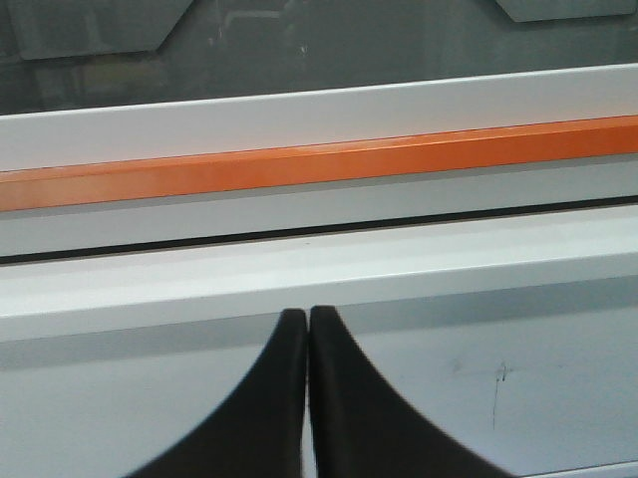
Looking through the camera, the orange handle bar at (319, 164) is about 33 cm away.
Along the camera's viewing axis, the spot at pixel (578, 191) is 37 cm out.
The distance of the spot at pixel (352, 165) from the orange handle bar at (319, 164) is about 2 cm.
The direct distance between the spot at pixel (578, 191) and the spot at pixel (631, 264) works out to 7 cm.
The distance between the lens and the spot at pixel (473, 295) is 33 cm.
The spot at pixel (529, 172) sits 35 cm from the camera.
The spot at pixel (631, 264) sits 33 cm from the camera.
